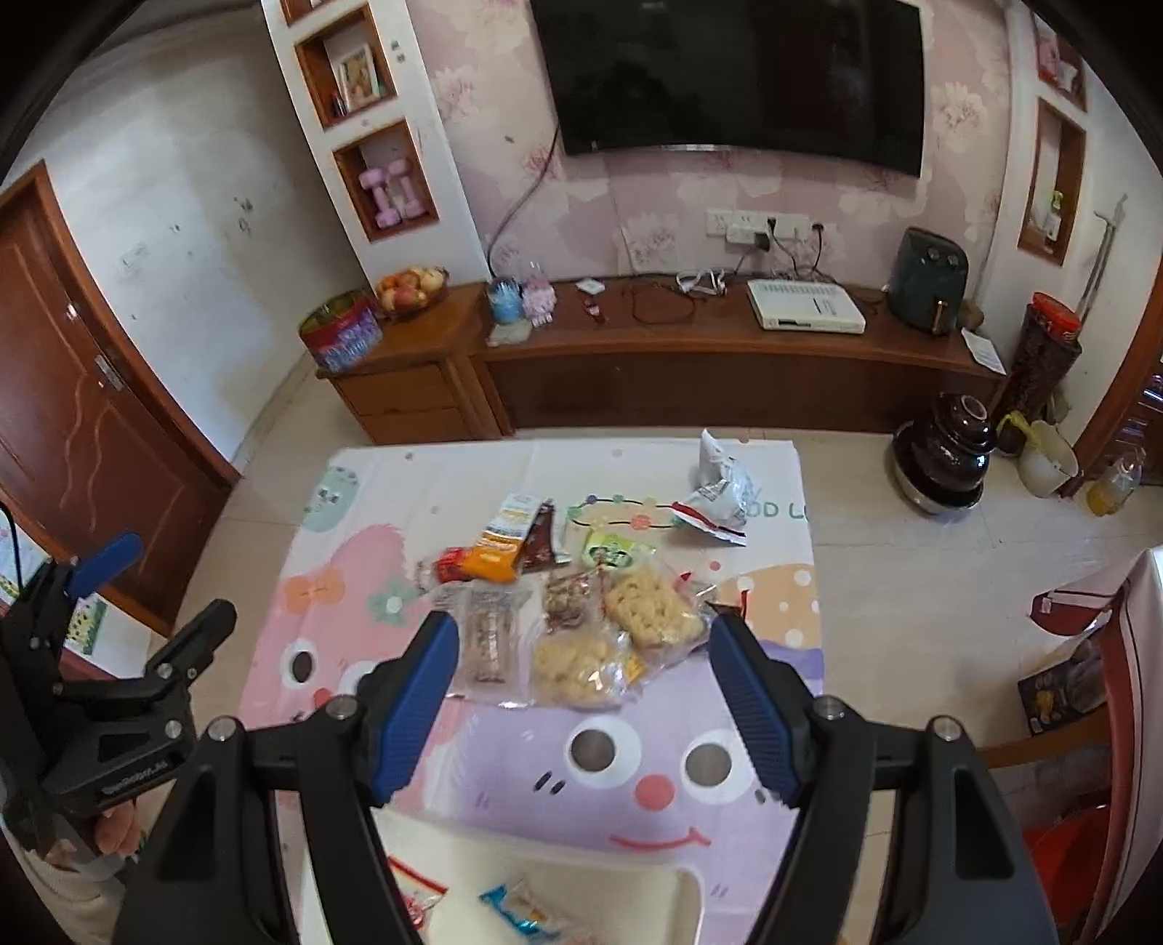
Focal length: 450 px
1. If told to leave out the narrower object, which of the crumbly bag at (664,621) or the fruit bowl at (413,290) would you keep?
the fruit bowl
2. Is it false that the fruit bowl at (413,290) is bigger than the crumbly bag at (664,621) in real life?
no
